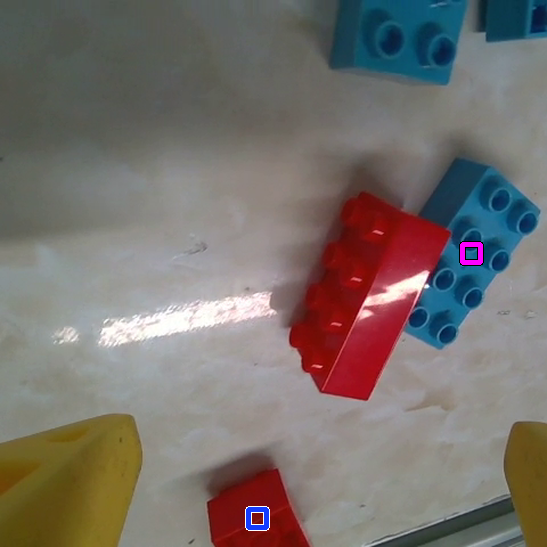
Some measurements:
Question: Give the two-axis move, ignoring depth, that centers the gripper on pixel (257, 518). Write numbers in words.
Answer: Left: three centimetres, down: nine centimetres.

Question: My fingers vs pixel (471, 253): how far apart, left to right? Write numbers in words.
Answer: Right: five centimetres.

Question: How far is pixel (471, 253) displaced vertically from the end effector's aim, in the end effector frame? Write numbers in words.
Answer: Up: one centimetre.

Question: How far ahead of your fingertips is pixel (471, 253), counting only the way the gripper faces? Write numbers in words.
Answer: Eight centimetres.

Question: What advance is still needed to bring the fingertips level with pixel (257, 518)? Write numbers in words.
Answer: Four centimetres.

